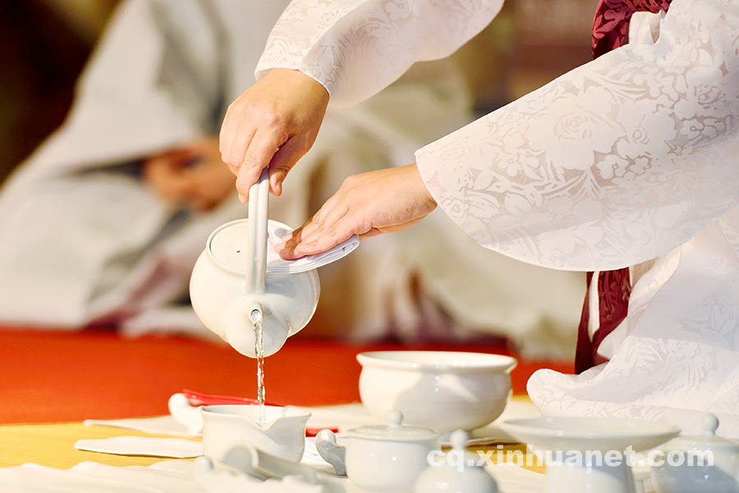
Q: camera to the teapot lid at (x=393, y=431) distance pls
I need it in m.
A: 1.147 metres or so.
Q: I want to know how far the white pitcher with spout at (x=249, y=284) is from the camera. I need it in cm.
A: 129.7 centimetres from the camera.
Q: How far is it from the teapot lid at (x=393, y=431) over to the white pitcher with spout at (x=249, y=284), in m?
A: Estimated: 0.236 metres.
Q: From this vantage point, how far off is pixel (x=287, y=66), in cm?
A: 155.7 centimetres from the camera.
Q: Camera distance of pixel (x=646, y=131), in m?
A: The camera is 1.324 metres from pixel (x=646, y=131).
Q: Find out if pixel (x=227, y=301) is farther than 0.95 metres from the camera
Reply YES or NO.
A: YES
